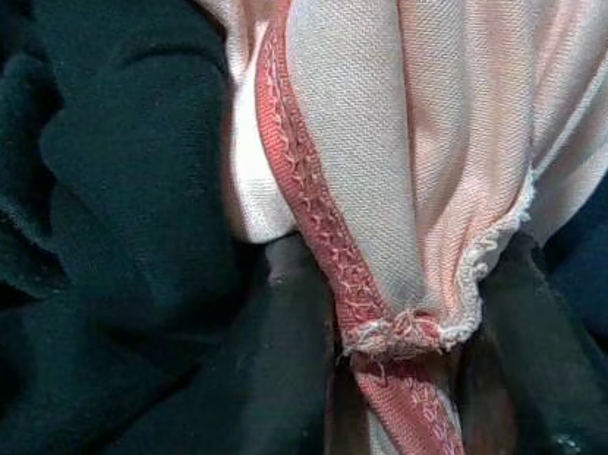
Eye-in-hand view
Query: how far is the spot at <78, 291> from the spot at <276, 149> in real life
(in mm) A rough figure will do.
Result: Around 34 millimeters.
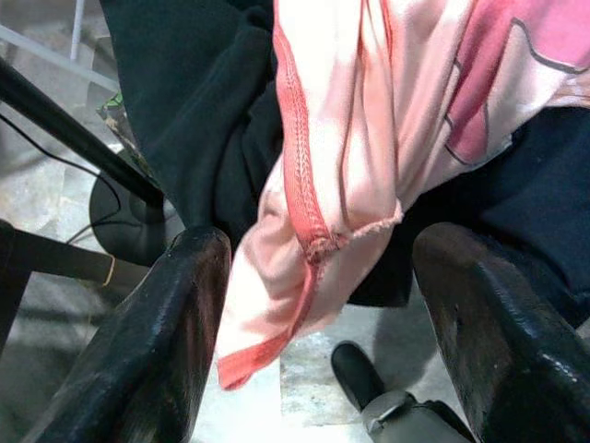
Query: how far is the spot at <476, 319> from the spot at <308, 237> in real life
(in mm) A rough figure will do.
Result: Around 43 millimeters.
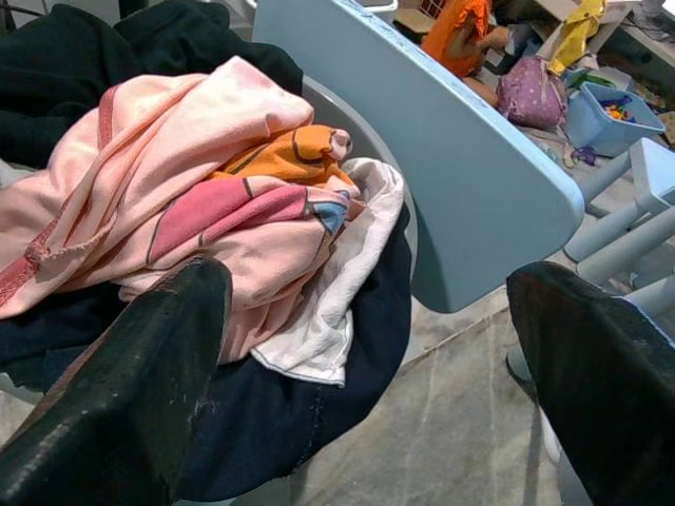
Query: how far is the spot at <424, 89> from the spot at <423, 346> in real life
(in mm) A rough figure will do.
Result: Around 674 millimeters.
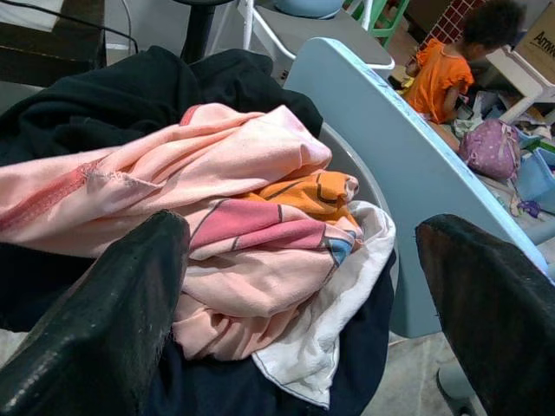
Query: how far is the spot at <161, 230> from the spot at <286, 13> in real life
(in mm) A rough figure will do.
Result: Around 1054 millimeters.
